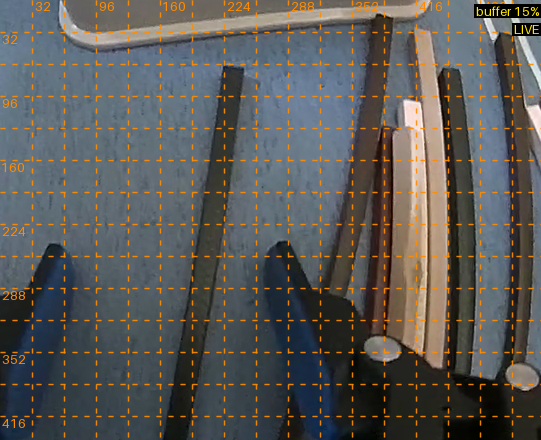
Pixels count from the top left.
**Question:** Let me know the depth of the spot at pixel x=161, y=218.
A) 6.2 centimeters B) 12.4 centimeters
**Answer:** B

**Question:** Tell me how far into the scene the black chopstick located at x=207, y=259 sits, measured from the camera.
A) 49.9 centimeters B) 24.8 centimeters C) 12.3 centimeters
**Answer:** C

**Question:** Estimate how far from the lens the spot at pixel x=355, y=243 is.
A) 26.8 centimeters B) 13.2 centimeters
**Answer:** B

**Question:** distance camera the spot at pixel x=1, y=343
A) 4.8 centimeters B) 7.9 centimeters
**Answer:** B

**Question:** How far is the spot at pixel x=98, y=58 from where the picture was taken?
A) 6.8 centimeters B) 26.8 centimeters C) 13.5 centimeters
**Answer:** C

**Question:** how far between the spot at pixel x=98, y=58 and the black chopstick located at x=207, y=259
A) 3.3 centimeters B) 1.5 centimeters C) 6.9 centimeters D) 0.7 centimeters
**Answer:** C

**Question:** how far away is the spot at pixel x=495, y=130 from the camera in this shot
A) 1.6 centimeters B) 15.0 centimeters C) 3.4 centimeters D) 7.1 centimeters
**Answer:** B

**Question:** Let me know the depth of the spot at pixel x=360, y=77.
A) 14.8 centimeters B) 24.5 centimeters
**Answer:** A

